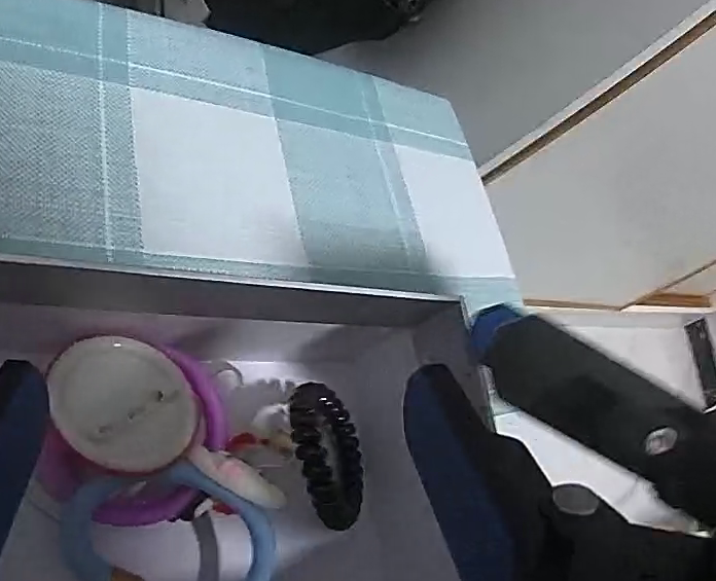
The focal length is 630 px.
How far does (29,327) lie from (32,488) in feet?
0.150

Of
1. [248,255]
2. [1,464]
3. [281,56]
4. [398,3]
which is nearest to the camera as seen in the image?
[1,464]

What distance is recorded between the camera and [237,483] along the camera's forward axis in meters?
0.154

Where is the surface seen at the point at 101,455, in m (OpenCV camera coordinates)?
(-0.060, 0.041, 0.140)

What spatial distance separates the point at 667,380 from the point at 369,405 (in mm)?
1526

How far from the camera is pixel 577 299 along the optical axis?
101.1 cm

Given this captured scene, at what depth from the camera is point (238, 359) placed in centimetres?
20.8

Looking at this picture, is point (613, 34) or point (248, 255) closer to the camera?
point (248, 255)

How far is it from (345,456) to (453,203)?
17.4 cm

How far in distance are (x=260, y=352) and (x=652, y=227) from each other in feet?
2.214

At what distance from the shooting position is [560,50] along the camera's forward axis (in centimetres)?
41.5

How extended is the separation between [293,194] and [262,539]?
150 mm

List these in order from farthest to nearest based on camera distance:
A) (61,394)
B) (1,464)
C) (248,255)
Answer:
(248,255)
(61,394)
(1,464)

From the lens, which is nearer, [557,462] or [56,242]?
[56,242]

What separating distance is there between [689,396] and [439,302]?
1.703 metres

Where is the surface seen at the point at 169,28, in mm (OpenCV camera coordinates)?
(-82, -118, 258)

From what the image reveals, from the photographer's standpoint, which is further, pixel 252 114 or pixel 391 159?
pixel 391 159

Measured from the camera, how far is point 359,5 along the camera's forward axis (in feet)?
1.428

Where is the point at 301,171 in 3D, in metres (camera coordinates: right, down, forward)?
(-0.024, -0.052, 0.274)

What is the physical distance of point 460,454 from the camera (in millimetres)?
94

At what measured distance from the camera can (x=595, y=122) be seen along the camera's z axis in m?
0.443

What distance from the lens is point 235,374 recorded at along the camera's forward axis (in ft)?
0.673

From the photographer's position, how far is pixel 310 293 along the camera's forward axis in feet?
0.558
